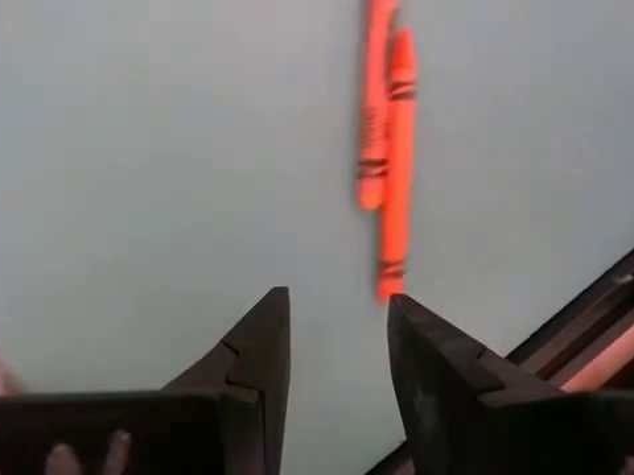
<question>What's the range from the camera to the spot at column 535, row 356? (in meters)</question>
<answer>Roughly 0.16 meters.</answer>
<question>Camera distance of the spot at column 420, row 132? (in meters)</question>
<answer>Roughly 0.15 meters.</answer>
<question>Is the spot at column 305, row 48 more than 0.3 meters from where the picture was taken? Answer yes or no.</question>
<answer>No.</answer>
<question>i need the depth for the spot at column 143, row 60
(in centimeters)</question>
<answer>Roughly 12 centimeters.</answer>
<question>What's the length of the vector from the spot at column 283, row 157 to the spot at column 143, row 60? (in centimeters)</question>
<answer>Roughly 5 centimeters.</answer>
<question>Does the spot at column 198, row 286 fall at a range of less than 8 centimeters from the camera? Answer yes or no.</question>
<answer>No.</answer>
